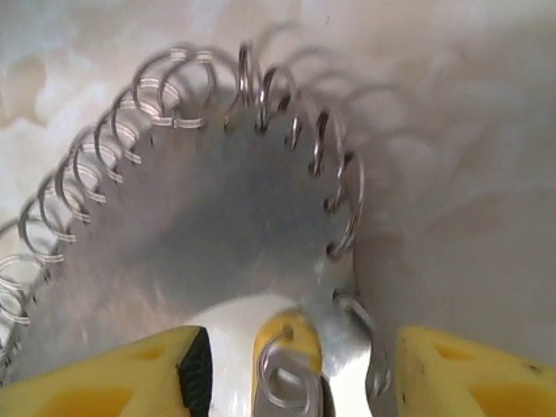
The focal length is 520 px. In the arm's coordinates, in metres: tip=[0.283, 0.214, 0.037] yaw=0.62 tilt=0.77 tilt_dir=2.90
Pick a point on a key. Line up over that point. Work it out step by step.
Key: at (291, 398)
Spot straight below the gripper: (364, 323)
Gap right in the image: about -0.017 m
Gap up in the image: about -0.017 m
Image right, in the arm's axes = (cos(yaw), sin(yaw)) = (cos(0.62), sin(0.62)) = (0.814, 0.581)
Image up, in the arm's axes = (-sin(yaw), cos(yaw)) = (-0.581, 0.814)
Move = gap right * image right + gap up * image up = -0.017 * (0.814, 0.581) + (-0.017) * (-0.581, 0.814) = (-0.004, -0.024) m
Goal = tip + move = (0.283, 0.214) + (-0.004, -0.024) = (0.279, 0.190) m
Distance to move = sqrt((-0.004)^2 + (-0.024)^2) = 0.024 m
Lined up to begin with (within 0.02 m)? 0.024 >= 0.02, so no
